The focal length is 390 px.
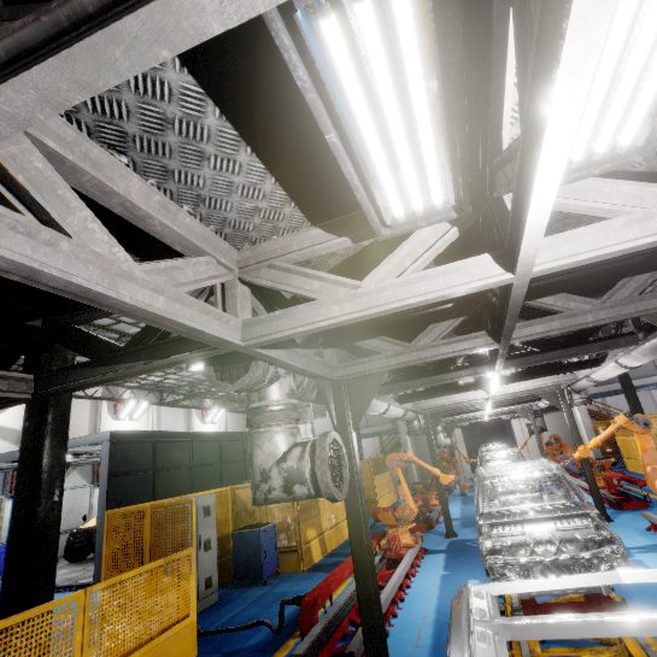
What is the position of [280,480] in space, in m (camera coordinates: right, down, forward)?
(-0.41, 1.31, 3.40)

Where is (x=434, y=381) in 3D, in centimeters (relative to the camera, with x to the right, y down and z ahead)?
(174, 86, 621)

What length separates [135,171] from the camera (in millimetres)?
2213

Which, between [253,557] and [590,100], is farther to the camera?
[253,557]

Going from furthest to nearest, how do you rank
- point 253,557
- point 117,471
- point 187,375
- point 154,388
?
point 154,388 > point 187,375 > point 117,471 > point 253,557

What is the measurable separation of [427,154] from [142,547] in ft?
26.5

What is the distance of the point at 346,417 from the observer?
446 centimetres

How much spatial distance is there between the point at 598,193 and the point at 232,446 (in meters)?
19.4

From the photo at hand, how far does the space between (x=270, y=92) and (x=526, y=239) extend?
1.43 m

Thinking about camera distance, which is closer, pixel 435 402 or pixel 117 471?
pixel 435 402

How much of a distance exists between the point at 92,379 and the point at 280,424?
5.20 feet

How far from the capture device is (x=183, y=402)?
31317 millimetres

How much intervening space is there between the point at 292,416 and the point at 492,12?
10.4 feet

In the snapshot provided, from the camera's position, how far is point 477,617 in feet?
5.18

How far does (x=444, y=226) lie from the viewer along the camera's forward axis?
2579mm

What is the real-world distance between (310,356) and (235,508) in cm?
872

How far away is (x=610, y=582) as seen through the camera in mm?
1867

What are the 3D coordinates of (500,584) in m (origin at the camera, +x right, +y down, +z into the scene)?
(0.90, 1.33, 2.01)

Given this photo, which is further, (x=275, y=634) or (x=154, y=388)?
(x=154, y=388)

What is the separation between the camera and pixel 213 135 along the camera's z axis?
203 cm

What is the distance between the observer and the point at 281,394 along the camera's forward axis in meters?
3.69

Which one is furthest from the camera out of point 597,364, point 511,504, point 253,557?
point 253,557

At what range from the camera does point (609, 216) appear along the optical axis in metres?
2.25
